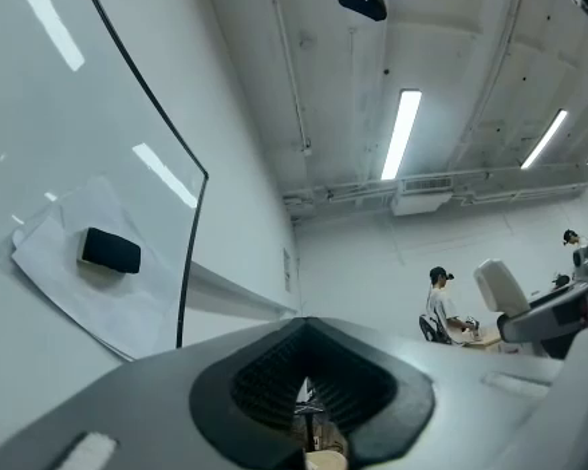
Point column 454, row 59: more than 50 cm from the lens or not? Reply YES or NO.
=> YES
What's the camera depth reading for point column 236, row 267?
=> 119 cm
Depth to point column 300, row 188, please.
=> 300 cm
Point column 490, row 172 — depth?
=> 261 cm
